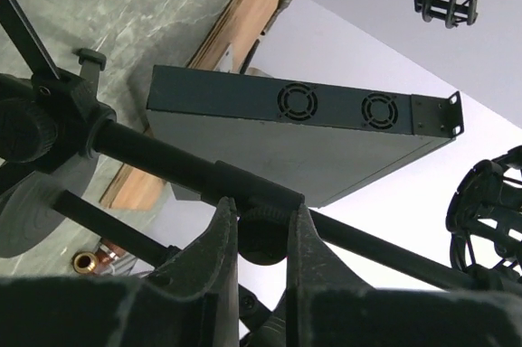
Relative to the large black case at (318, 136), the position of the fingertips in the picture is lower.
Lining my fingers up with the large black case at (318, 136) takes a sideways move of 0.035 metres to the right.
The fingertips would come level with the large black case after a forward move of 0.178 metres.
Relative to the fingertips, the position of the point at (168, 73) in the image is higher.
